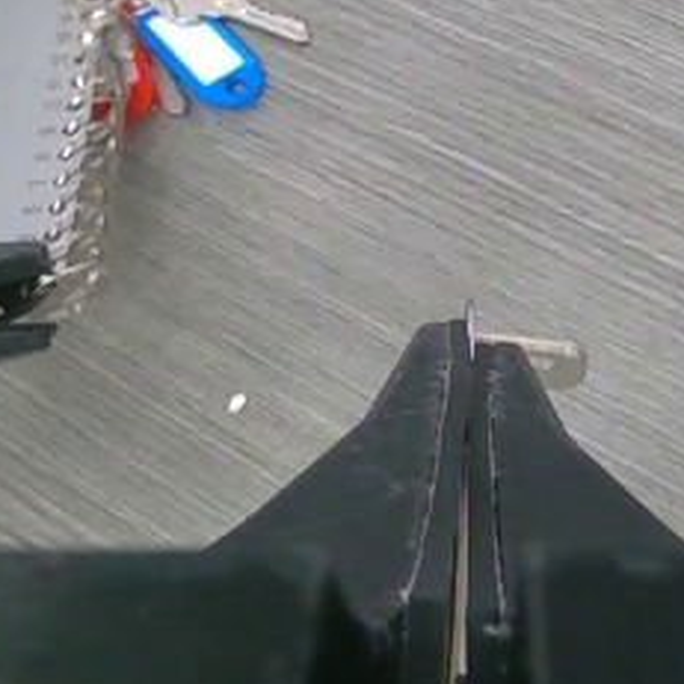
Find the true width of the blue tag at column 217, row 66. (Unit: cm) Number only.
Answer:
2.1
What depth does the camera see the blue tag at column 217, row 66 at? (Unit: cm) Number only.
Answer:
34.3
